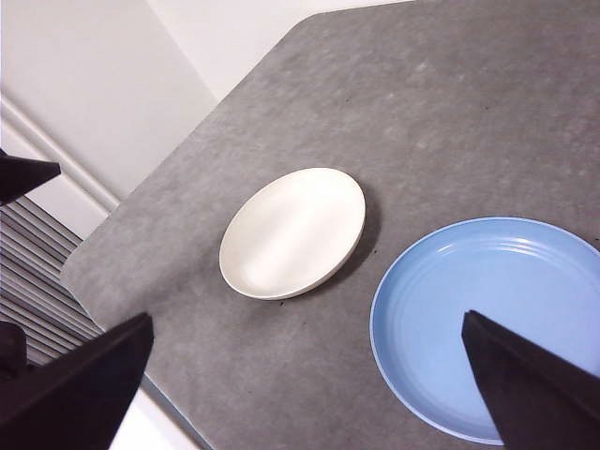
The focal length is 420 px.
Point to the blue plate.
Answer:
[499,283]

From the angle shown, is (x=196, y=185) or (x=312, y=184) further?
(x=196, y=185)

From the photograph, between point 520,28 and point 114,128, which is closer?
point 520,28

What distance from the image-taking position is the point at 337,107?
27.01 inches

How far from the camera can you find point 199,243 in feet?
2.049

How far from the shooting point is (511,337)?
10.3 centimetres

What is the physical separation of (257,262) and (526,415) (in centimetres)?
45.7

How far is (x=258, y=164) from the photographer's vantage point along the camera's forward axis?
27.01 inches

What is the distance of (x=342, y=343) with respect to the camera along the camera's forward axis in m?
0.416

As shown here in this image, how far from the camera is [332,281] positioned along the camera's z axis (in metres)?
0.469

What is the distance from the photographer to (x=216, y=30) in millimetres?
1209

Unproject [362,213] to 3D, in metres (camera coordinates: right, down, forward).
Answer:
(0.062, -0.012, 0.482)

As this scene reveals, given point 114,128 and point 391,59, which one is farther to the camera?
point 114,128

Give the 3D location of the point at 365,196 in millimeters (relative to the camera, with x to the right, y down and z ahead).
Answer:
(72, -34, 530)

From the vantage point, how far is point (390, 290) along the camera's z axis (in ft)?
1.329

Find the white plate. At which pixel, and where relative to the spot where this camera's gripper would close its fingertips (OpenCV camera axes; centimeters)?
(292, 233), offset (-2.0, -1.6, 41.7)

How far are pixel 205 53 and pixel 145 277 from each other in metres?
0.924

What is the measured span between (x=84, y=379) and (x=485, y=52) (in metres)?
0.656

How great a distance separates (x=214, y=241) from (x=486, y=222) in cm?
37.0
